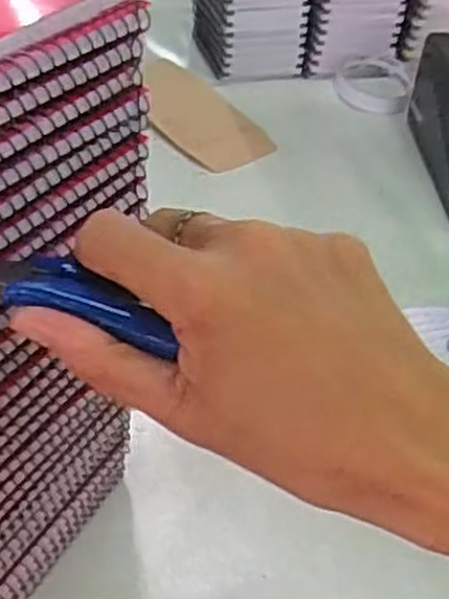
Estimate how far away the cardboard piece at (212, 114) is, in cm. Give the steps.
Opposite edges: (146, 56), (265, 156)
Real size: about 15.5 cm
Size in pixels = sqrt((265 - 146)^2 + (156 - 56)^2) = 155 px
Focal length: about 800 px
Depth = focal length * real size / size in pixels = 800 * 15.5 / 155 = 80.0 cm
